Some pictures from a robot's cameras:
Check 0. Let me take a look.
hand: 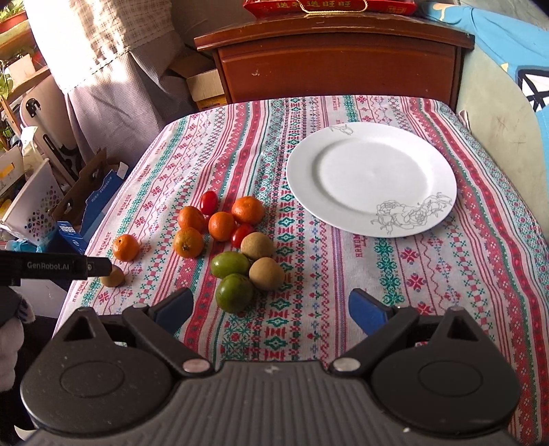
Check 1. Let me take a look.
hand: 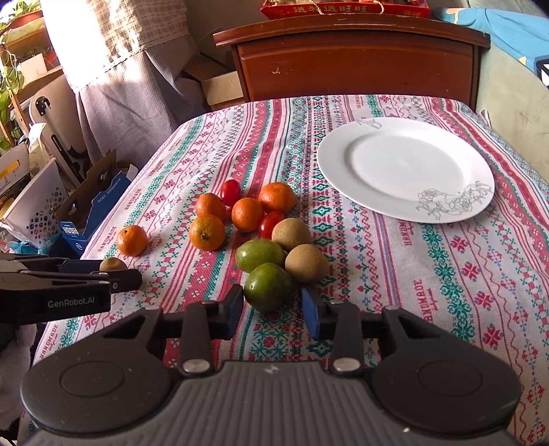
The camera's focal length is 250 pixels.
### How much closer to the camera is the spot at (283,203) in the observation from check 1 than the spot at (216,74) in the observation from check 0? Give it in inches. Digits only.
12.1

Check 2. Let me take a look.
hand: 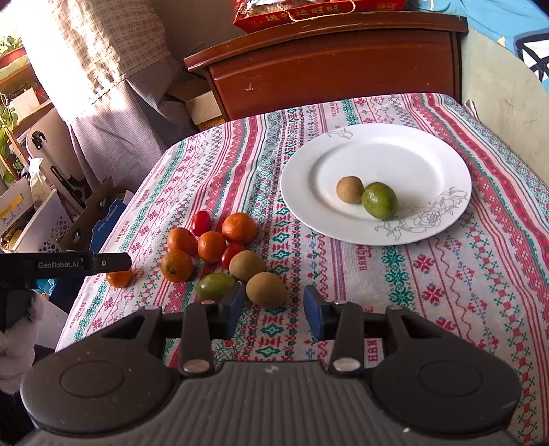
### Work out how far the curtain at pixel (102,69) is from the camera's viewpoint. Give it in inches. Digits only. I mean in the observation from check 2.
16.4

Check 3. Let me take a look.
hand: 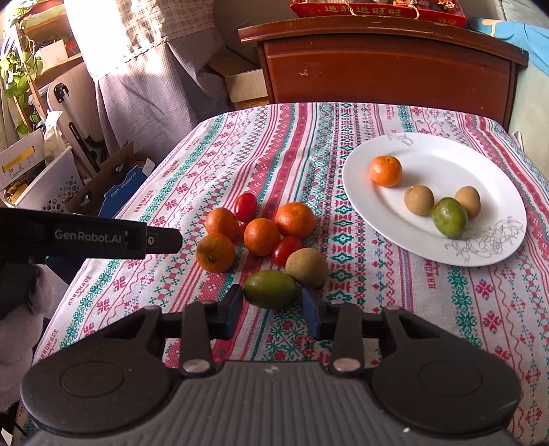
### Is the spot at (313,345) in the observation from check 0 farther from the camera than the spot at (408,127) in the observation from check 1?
nope

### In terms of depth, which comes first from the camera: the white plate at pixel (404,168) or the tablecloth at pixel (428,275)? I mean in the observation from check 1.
tablecloth

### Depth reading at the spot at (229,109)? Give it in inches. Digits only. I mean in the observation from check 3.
23.5

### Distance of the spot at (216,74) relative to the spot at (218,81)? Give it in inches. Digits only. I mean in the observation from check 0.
0.7

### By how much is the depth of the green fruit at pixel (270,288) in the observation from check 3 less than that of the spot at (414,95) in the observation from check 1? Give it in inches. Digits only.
8.6

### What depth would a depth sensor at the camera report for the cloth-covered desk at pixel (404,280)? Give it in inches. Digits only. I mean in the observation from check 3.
6.4

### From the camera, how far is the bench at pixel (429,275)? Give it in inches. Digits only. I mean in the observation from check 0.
7.6

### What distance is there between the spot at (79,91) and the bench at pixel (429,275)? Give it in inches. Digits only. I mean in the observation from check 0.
30.9

